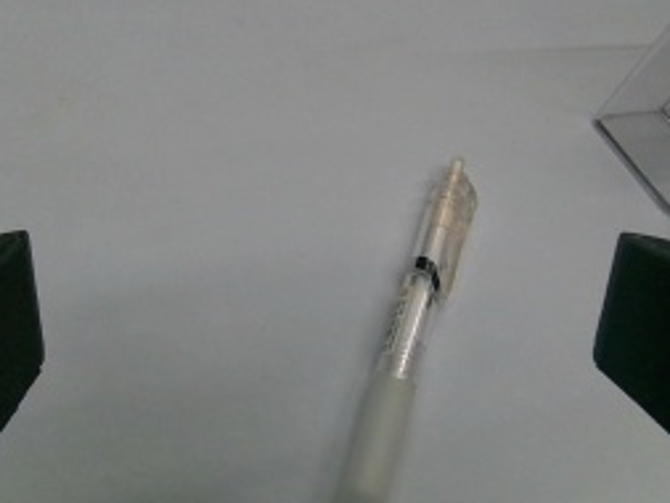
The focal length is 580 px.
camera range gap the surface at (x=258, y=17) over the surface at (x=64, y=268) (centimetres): 9
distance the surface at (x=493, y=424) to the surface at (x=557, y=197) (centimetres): 10
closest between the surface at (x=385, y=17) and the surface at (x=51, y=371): surface at (x=51, y=371)
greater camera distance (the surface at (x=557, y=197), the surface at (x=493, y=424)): surface at (x=557, y=197)
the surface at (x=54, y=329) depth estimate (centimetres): 15
